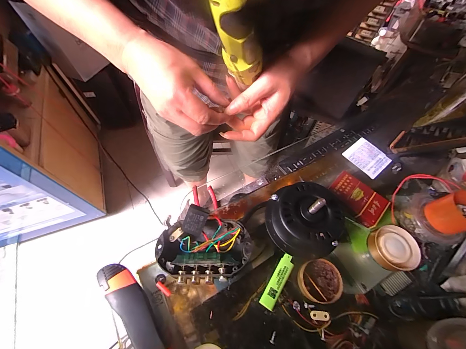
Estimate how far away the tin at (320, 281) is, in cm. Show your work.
Edge pixels: (297, 282), (343, 282)
Actual span ≈ 6.4 cm
Apparent span = 343 - 297 = 46 px
Focal length ≈ 210 px
Distance = focal length * actual span / apparent span = 210 * 6.4 / 46 = 29.2 cm
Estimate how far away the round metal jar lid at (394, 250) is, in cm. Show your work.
Edge pixels: (368, 247), (420, 248)
Actual span ≈ 7.8 cm
Apparent span = sqrt((420 - 368)^2 + (248 - 247)^2) = 52 px
Distance = focal length * actual span / apparent span = 210 * 7.8 / 52 = 31.5 cm
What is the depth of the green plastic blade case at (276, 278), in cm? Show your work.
Edge pixels: (290, 255), (264, 307)
Actual span ≈ 8.2 cm
Apparent span = sqrt((290 - 264)^2 + (307 - 255)^2) = 58 px
Distance = focal length * actual span / apparent span = 210 * 8.2 / 58 = 29.7 cm
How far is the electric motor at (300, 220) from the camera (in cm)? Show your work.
Edge pixels: (265, 220), (345, 220)
Actual span ≈ 10.7 cm
Apparent span = 345 - 265 = 80 px
Distance = focal length * actual span / apparent span = 210 * 10.7 / 80 = 28.1 cm
